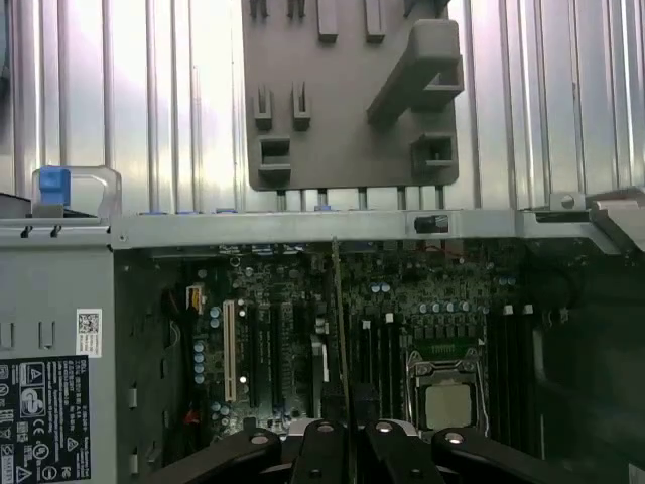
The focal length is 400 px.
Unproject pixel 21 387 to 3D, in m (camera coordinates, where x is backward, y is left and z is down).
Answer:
(-0.203, 0.154, 0.072)

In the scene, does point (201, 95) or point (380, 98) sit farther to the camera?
point (201, 95)

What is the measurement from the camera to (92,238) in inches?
8.09

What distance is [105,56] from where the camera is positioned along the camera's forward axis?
0.37 m

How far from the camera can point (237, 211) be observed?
380mm

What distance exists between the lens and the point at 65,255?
206mm

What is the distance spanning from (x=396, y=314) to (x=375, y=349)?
0.125 feet

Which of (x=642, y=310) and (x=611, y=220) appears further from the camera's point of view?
(x=642, y=310)

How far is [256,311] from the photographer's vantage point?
35.9 centimetres

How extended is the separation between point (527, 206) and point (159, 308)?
36.3 cm

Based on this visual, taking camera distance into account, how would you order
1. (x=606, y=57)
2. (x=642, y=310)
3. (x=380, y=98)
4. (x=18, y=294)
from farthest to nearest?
(x=606, y=57)
(x=380, y=98)
(x=642, y=310)
(x=18, y=294)

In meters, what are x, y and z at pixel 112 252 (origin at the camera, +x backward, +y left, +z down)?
(-0.209, 0.110, 0.002)

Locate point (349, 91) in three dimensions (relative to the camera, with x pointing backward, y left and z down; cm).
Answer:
(-38.8, -2.8, -15.2)

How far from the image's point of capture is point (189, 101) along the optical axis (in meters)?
0.38

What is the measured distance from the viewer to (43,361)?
0.672ft

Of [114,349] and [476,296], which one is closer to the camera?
[114,349]

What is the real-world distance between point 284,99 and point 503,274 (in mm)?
270

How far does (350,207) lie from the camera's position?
0.39 m

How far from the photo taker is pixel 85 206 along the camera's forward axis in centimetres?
23.3

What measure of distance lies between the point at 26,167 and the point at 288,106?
0.813 feet

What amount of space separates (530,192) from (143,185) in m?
0.39

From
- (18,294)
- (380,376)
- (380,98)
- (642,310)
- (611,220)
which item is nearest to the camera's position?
(18,294)

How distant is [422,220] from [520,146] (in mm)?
257
